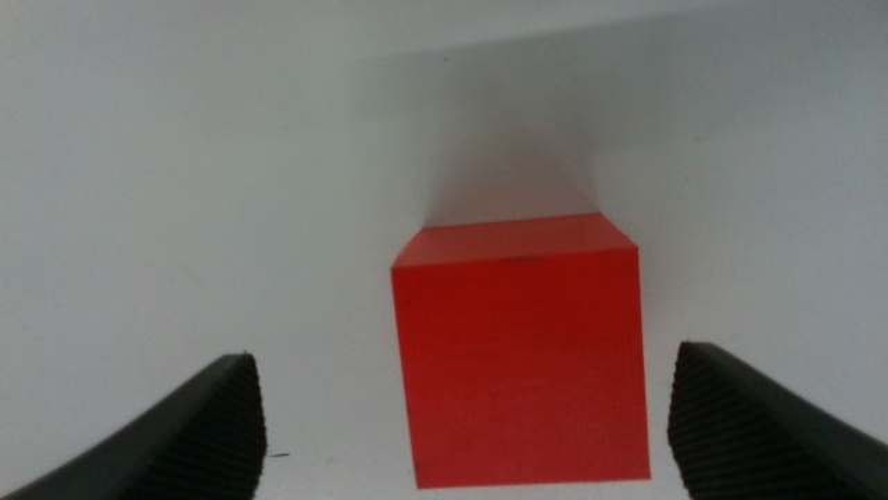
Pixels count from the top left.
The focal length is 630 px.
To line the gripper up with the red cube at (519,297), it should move 0.9 cm to the right and 2.0 cm up.
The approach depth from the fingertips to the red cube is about 1.4 cm.
